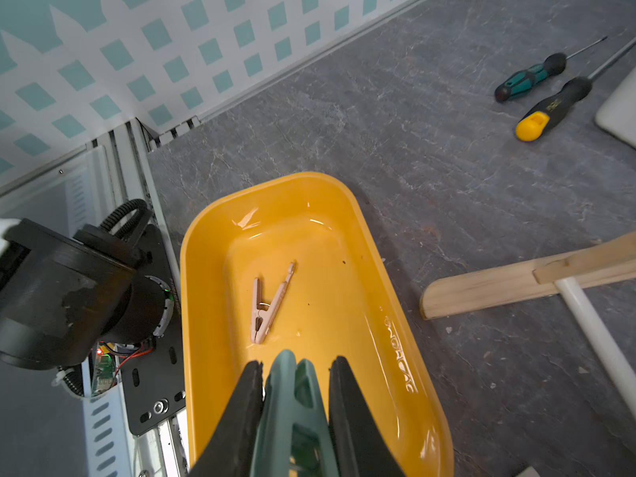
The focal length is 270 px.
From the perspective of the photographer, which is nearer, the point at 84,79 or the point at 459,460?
the point at 459,460

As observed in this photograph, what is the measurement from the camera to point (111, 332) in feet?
0.68

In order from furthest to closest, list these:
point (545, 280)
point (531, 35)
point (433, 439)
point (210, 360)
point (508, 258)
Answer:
point (531, 35)
point (508, 258)
point (545, 280)
point (210, 360)
point (433, 439)

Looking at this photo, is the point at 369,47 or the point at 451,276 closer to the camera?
the point at 451,276

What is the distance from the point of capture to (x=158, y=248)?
304 mm

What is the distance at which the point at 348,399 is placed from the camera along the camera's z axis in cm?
7.6

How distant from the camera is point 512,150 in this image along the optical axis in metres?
0.32

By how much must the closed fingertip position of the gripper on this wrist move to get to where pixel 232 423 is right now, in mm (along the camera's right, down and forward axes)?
(-12, -6, -31)

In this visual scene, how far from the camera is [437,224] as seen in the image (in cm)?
29.3

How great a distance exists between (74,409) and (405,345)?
321 mm

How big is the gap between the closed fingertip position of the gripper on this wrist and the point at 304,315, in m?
0.17

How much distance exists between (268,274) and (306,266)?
0.04 m

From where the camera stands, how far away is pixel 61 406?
0.25 metres

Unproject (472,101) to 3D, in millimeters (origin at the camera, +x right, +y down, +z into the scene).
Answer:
(191, -161, 353)

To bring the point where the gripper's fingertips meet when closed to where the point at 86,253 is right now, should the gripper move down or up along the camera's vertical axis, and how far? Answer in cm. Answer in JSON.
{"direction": "up", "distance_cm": 3.9}

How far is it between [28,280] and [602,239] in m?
0.45

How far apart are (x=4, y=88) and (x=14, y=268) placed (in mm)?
330

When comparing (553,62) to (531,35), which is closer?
(553,62)

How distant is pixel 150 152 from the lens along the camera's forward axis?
376 millimetres

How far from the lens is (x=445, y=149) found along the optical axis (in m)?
0.33

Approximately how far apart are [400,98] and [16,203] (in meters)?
0.58

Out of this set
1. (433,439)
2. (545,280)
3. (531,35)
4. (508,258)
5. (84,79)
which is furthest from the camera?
(531,35)

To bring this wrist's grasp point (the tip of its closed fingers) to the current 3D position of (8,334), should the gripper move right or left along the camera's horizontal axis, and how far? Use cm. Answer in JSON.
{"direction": "left", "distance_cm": 16.3}

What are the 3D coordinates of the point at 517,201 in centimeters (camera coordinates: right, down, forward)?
(20.2, -3.6, 29.6)

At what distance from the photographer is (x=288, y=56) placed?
473 mm

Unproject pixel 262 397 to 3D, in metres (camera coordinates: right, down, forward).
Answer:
(-0.018, 0.045, 0.082)

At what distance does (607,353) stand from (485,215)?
130mm
